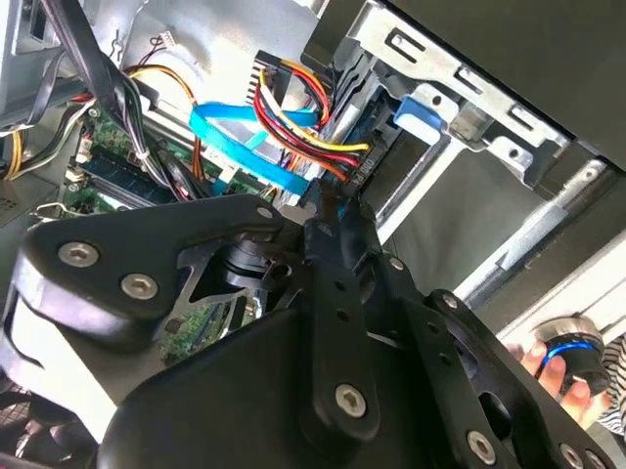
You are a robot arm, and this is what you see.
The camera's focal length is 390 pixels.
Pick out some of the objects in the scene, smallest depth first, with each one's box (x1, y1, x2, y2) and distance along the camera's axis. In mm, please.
1. silver metal bracket: [348, 0, 567, 148], 114 mm
2. multicolored wire bundle: [253, 61, 370, 182], 149 mm
3. blue ribbon cable: [190, 103, 318, 195], 151 mm
4. multicolored wire bundle: [72, 63, 205, 181], 265 mm
5. green circuit board: [90, 109, 221, 179], 295 mm
6. green circuit board: [62, 185, 116, 215], 325 mm
7. green circuit board: [158, 304, 230, 366], 405 mm

